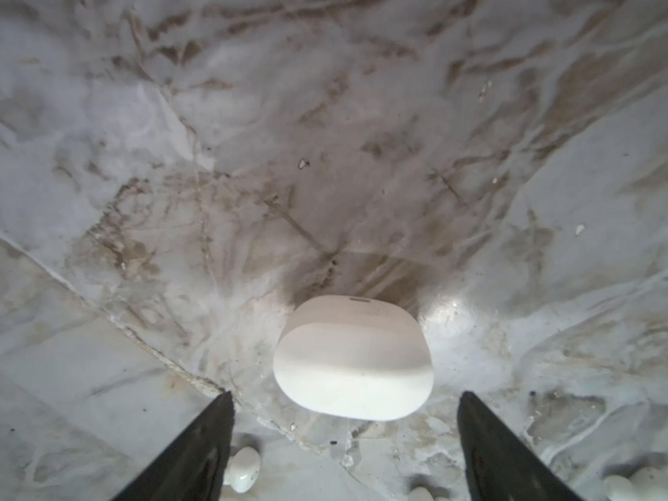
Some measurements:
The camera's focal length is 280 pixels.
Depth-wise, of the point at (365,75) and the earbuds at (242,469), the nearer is the point at (365,75).
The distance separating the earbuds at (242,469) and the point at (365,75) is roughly 17.9 cm.
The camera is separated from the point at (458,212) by 10.2 cm.
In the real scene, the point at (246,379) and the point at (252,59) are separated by 13.0 cm, point to point.
